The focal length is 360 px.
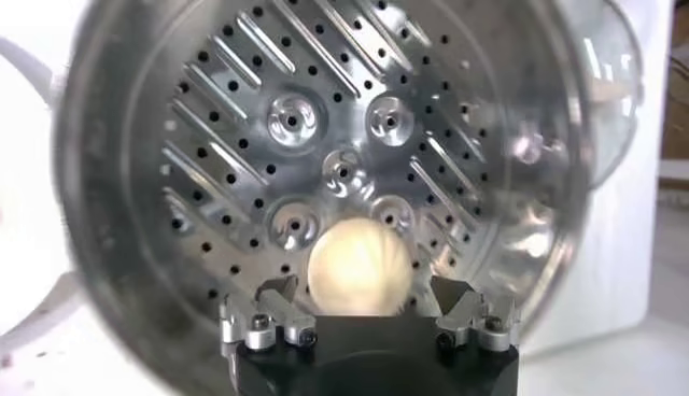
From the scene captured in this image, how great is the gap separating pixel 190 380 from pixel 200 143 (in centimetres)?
13.8

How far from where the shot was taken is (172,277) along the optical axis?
22.0 centimetres

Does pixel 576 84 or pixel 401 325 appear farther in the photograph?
pixel 576 84

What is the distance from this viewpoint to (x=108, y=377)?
0.377 metres

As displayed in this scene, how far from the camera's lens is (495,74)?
261 mm

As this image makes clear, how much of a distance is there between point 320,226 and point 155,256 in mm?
106

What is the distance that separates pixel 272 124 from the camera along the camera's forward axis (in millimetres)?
238

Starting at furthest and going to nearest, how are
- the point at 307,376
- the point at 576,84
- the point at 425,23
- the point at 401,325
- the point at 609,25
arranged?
the point at 609,25 > the point at 425,23 > the point at 576,84 > the point at 401,325 > the point at 307,376

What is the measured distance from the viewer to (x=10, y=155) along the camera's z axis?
12.18 inches

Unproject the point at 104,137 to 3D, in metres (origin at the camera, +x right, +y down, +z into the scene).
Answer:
(-0.122, -0.033, 0.178)

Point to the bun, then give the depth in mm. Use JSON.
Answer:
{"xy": [361, 266], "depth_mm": 226}

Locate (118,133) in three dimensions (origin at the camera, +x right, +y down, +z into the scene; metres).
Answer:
(-0.121, -0.036, 0.187)

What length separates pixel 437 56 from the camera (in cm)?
26.0

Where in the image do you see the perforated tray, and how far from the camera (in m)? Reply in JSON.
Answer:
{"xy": [323, 151], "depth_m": 0.250}

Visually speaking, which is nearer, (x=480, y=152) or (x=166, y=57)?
(x=166, y=57)

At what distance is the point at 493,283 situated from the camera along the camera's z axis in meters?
0.263

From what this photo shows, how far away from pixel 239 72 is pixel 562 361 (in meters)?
0.567

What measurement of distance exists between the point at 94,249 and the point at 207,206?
0.237ft

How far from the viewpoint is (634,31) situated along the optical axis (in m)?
0.493
